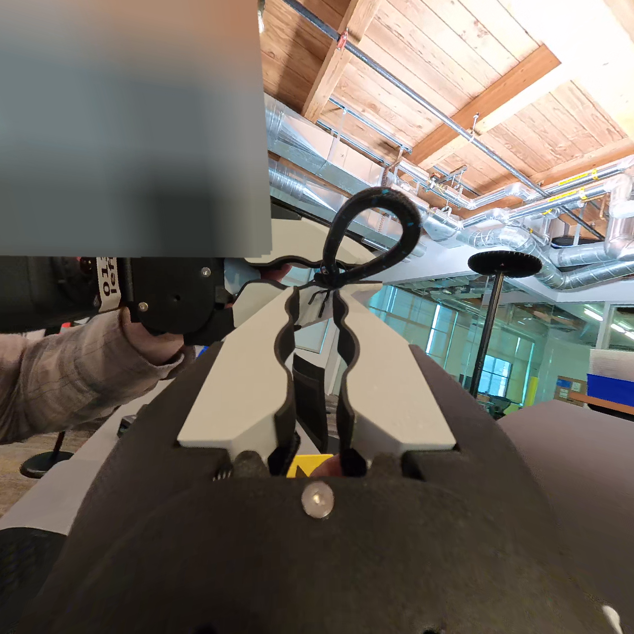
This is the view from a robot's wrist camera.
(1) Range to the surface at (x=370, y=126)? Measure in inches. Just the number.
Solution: 110.8
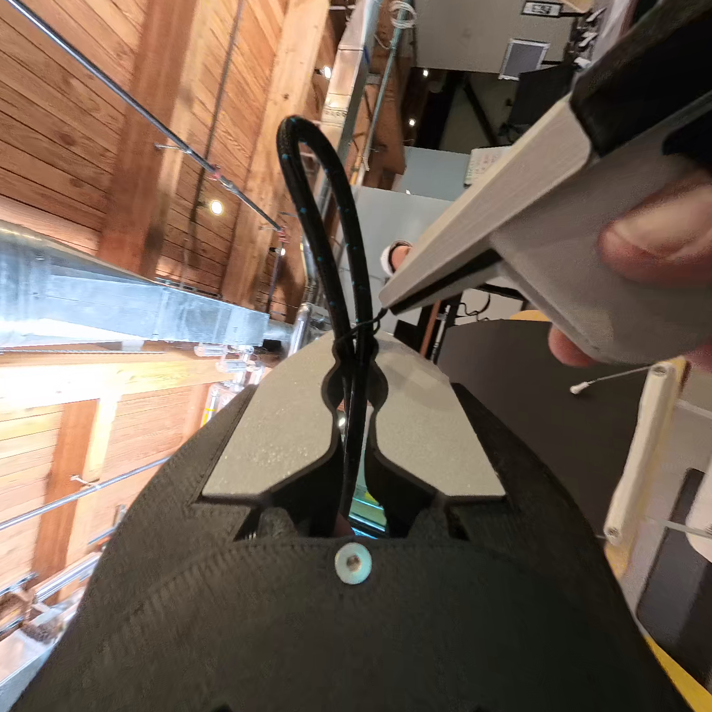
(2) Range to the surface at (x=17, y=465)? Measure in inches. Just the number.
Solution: 77.4
